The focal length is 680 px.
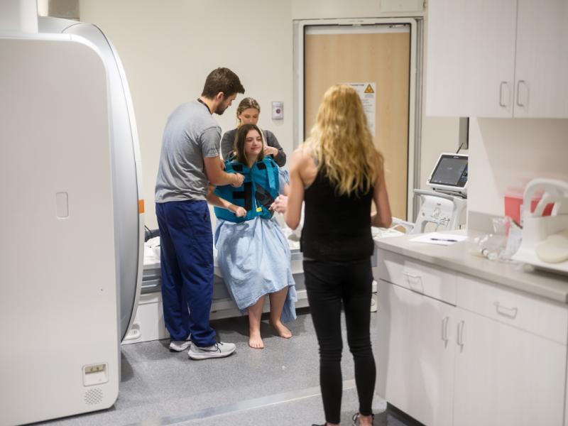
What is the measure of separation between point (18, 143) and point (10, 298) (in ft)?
2.15

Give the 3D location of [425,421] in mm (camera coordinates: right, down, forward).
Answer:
(579, 852, 2795)

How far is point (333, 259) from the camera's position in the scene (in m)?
2.54

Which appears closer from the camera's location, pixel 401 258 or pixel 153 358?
pixel 401 258

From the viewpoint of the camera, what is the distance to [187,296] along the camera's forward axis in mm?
3771

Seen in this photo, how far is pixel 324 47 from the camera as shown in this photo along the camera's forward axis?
5867 mm

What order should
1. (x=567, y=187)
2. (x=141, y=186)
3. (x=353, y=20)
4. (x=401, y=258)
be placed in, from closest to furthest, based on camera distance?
(x=567, y=187)
(x=401, y=258)
(x=141, y=186)
(x=353, y=20)

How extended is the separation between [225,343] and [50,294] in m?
1.22

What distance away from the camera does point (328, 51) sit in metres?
5.88

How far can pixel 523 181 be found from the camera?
9.61ft

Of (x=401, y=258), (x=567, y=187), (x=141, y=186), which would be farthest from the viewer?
(x=141, y=186)

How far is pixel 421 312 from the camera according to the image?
275 cm

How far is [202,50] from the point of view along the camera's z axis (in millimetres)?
5508

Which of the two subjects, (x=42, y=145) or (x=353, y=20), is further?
(x=353, y=20)

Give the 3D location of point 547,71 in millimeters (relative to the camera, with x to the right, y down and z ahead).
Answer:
(949, -510, 2461)

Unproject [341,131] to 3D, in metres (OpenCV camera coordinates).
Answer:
(0.21, -0.30, 2.50)

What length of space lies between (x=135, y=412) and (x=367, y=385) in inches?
44.3

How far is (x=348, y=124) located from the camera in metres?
2.51

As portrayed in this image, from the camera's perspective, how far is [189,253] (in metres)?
3.69

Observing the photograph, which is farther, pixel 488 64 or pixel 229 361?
pixel 229 361

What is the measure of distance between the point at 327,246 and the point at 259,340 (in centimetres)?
159

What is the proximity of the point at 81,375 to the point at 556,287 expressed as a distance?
2.05 meters

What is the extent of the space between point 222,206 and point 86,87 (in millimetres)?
1224
